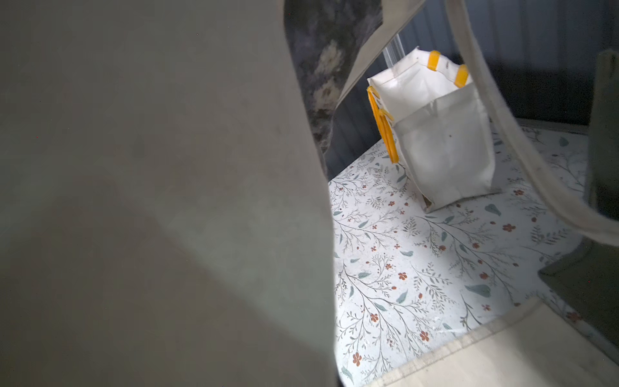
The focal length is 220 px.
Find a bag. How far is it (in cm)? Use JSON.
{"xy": [422, 90], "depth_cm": 61.7}
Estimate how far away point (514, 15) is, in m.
0.44
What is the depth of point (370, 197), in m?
0.66
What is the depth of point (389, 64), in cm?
80.0
